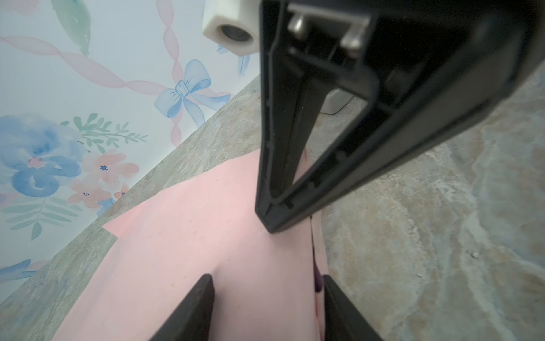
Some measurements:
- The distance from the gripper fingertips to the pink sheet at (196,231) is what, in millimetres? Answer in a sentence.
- Right now, the pink sheet at (196,231) is 57 millimetres from the gripper tips.
